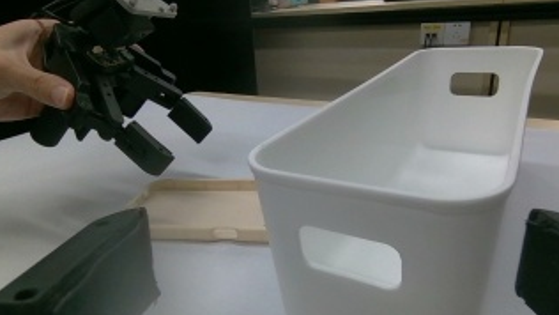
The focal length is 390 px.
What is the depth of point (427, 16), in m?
1.10
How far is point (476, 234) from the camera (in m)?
0.12
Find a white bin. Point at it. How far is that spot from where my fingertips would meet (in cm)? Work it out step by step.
Where the fingertips would meet: pixel (328, 218), depth: about 11.2 cm
White bin: pixel (386, 176), depth: about 31.5 cm
Forward = object depth - fingertip depth = 31.5 - 11.2 = 20.3 cm
Right of the fingertips: about 6.3 cm
Down from the fingertips: about -2.2 cm
Distance = sqrt(forward^2 + right^2 + down^2) = sqrt(20.3^2 + 6.3^2 + (-2.2)^2) = 21.4 cm
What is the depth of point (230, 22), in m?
1.44
